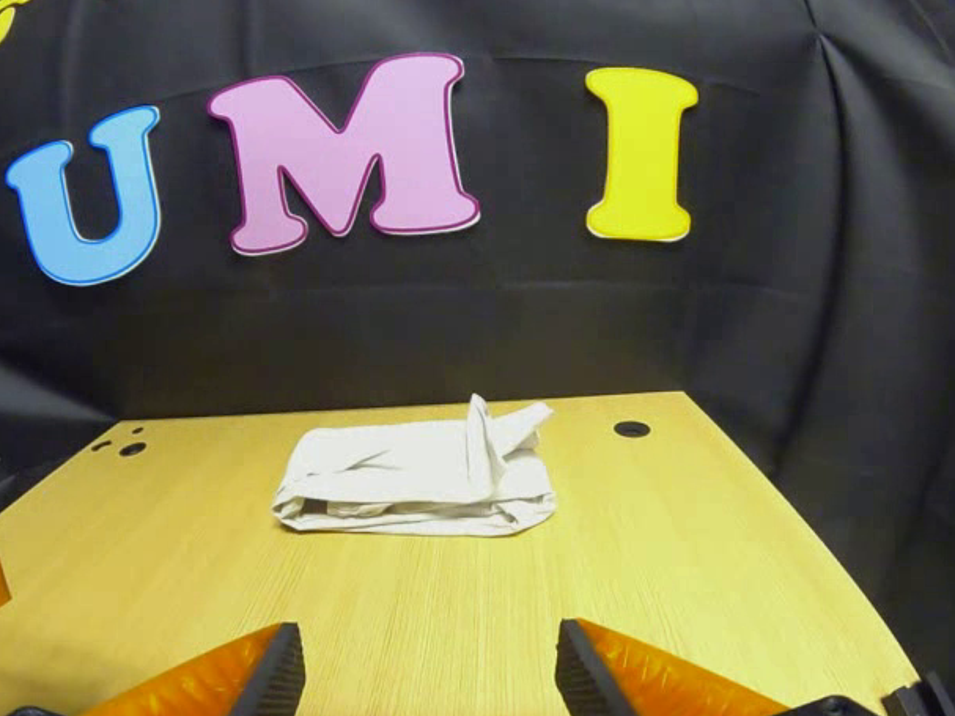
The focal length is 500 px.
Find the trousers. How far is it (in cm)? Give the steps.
Position in the image: (422, 477)
Opposite edges: (287, 466), (545, 466)
Span in the image = 545 - 287 = 258 px
Real span: about 31.6 cm
Depth = focal length * real span / span in the image = 500 * 31.6 / 258 = 61.2 cm
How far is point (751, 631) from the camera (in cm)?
34.4
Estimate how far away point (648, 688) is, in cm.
9.8
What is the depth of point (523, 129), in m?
0.577
